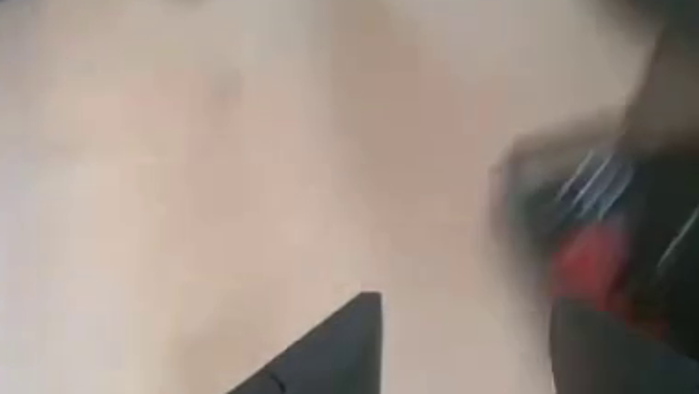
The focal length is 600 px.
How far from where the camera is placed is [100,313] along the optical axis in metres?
0.24

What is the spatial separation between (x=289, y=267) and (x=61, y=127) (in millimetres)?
146

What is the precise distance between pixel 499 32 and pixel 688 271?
0.16 m

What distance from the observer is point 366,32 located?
0.32 meters

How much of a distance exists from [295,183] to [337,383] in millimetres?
207

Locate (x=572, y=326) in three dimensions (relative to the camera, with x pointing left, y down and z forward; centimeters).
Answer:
(-3.7, 2.1, 9.4)

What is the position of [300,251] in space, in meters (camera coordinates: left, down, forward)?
(0.019, 0.023, 0.250)

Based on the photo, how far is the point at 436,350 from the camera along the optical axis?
0.706 ft

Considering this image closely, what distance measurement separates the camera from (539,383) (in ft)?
0.67

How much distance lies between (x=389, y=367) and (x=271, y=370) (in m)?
0.15

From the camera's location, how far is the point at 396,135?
0.28 meters

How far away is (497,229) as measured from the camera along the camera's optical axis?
0.790 feet

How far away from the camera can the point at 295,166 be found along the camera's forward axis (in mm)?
278

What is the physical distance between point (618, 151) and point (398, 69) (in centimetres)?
12.0

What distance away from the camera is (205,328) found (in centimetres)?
23.3

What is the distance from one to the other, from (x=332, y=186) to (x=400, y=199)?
1.24 inches

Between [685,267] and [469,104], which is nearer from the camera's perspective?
[685,267]

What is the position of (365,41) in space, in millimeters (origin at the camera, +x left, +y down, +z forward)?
(-9, -80, 316)

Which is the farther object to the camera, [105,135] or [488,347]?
[105,135]

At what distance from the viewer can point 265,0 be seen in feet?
1.13

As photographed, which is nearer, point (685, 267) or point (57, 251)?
point (685, 267)
